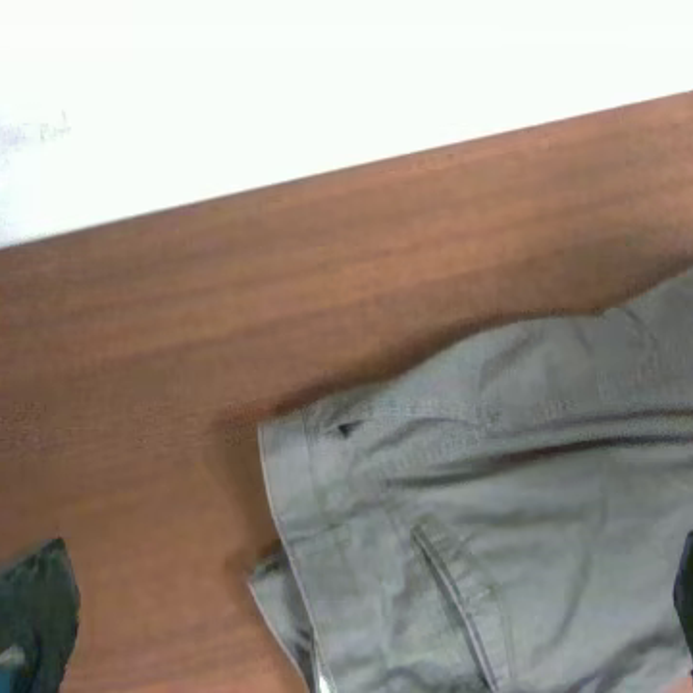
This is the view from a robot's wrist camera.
Ignoring sideways offset, the grey cloth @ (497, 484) is ahead of the fingertips along the gripper's axis by 30.5 cm.
The lateral move that lines the hand up with the grey cloth is 8.7 cm to the right.
